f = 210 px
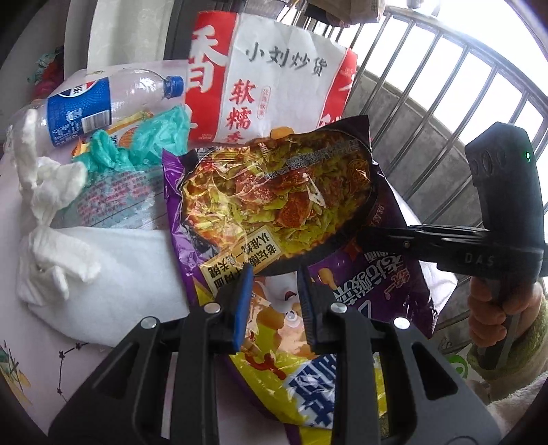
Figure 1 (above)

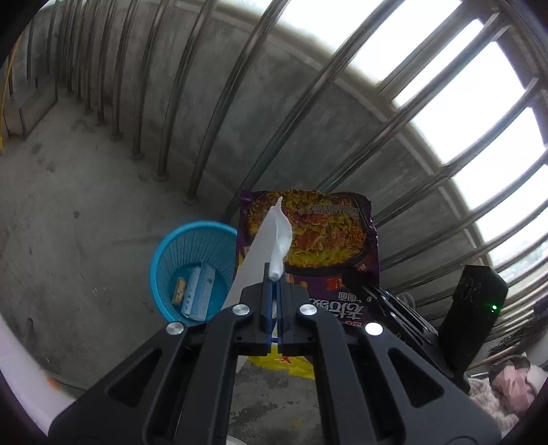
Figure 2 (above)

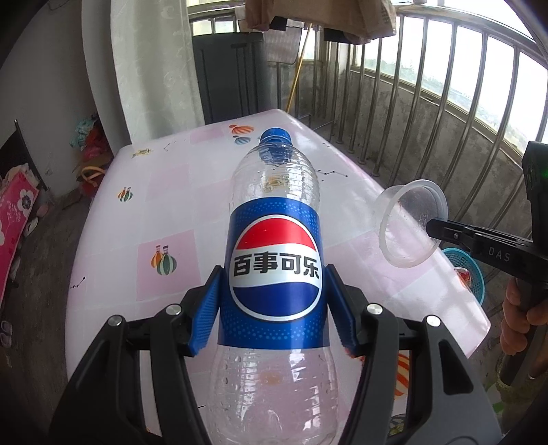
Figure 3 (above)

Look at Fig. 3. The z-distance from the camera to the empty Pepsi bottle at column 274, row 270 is 9.4 cm.
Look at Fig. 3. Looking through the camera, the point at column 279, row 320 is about 8.3 cm away.
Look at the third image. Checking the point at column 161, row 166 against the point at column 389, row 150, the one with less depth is the point at column 161, row 166.
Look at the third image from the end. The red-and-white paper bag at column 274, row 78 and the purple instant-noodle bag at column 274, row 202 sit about 11.5 cm from each other.
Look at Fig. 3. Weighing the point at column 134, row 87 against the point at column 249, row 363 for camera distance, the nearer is the point at column 249, row 363.
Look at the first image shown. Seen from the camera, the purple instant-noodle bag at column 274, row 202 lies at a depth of 14.0 cm.
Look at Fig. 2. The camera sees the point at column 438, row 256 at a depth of 54.6 cm.
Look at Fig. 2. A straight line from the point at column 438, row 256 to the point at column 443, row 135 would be 40.4 cm long.
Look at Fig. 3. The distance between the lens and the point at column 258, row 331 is 8.2 cm.
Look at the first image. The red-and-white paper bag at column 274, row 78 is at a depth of 15.7 cm.
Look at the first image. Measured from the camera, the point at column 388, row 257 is 13.4 cm away.
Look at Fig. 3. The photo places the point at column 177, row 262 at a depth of 26.9 cm.
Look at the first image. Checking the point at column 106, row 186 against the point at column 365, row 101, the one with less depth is the point at column 106, row 186.
